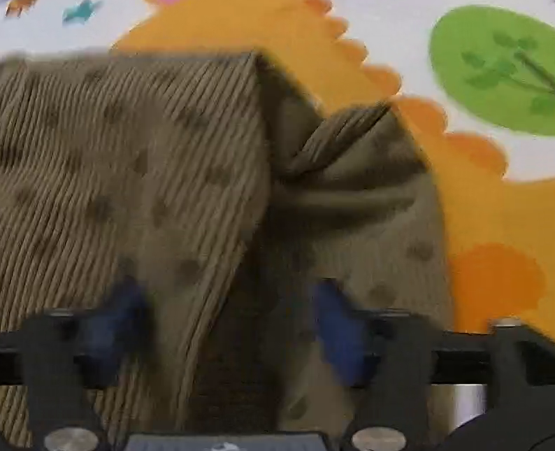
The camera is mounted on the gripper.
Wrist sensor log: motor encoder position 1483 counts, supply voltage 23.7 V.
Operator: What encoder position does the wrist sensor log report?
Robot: 1483 counts
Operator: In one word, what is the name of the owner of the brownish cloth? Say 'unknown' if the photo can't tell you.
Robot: Unknown
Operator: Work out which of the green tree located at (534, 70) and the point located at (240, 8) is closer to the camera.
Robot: It's the green tree.
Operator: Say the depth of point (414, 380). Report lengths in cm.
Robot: 7.6 cm, roughly.
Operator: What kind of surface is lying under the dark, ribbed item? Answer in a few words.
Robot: A colourful patterned surface
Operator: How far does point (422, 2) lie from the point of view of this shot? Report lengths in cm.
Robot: I'd say 37.3 cm.
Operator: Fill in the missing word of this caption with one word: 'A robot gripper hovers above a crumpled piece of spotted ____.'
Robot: Fabric
